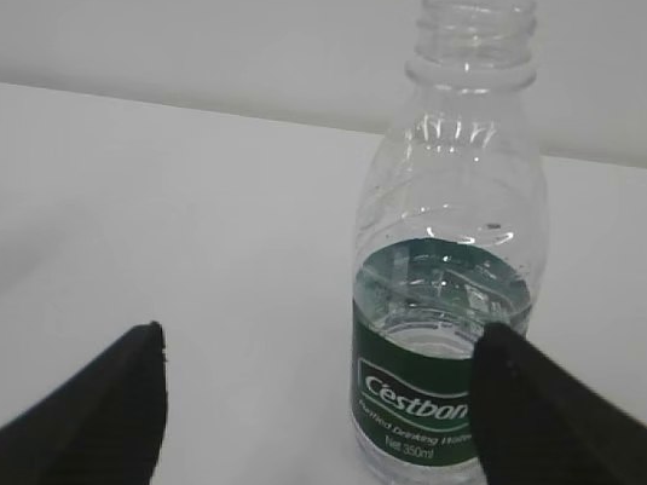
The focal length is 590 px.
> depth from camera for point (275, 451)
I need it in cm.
The depth is 24 centimetres.
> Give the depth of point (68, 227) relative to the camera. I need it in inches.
The depth is 15 inches.
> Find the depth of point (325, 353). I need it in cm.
Its depth is about 28 centimetres.
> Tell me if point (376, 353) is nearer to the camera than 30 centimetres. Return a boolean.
true
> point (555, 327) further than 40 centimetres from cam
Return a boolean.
false
